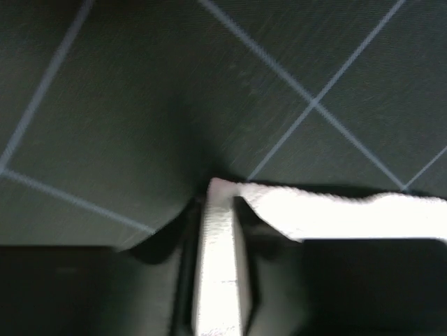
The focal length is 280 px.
In three-dimensional space, how far apart are the point at (x=154, y=123) and the white towel near (x=342, y=213), in centimetres?
Answer:
Approximately 13.3 centimeters.
The white towel near (x=342, y=213) is how far from the camera, in centimetres?
Answer:
The white towel near (x=342, y=213) sits about 18.0 centimeters away.
From this vantage point, how far off is the point at (x=326, y=11), in centimetres?
Answer:
Approximately 11.9 centimeters.
Can you see whether the point at (x=305, y=192) or the point at (x=193, y=307) is farther from the camera?
Answer:
The point at (x=305, y=192) is the farther one.
The point at (x=80, y=252) vs the point at (x=324, y=102): is the first one farther from the camera? Return a boolean.
Answer:
False
What depth would a depth sensor at the camera report for the point at (x=126, y=214), in centimetres?
Answer:
It's about 14.5 centimeters away.
i need the depth for the point at (x=154, y=123)
Answer in centimetres.
Answer:
Approximately 12.5 centimeters.
